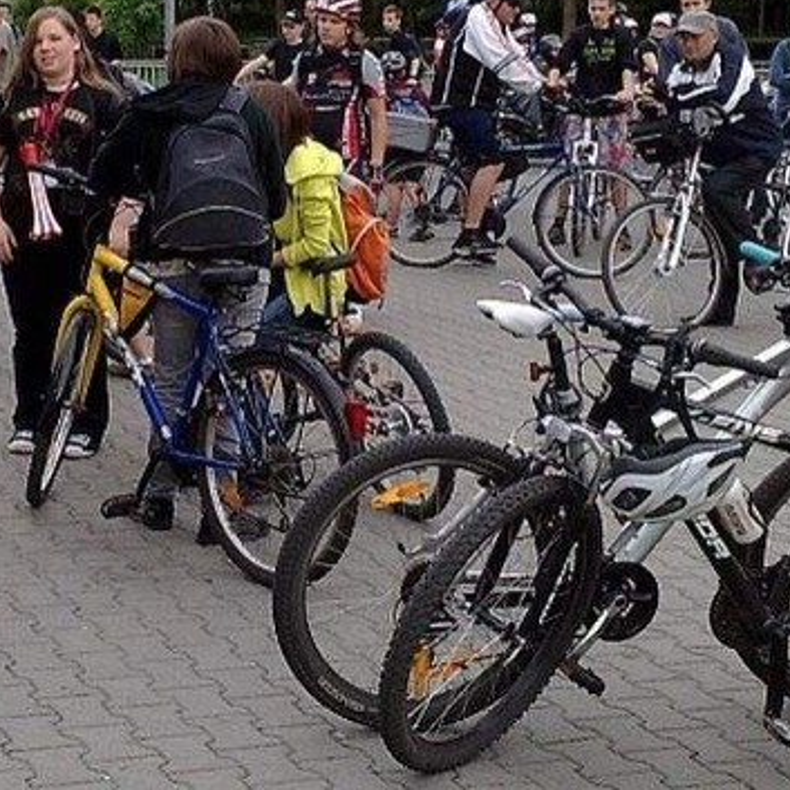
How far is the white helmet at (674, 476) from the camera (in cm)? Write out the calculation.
Edge pixels: (601, 490), (742, 460)
Real span ≈ 31.1 cm
Span in the image = sqrt((742 - 601)^2 + (490 - 460)^2) = 144 px
Focal length ≈ 1910 px
Depth = focal length * real span / span in the image = 1910 * 31.1 / 144 = 412.5 cm
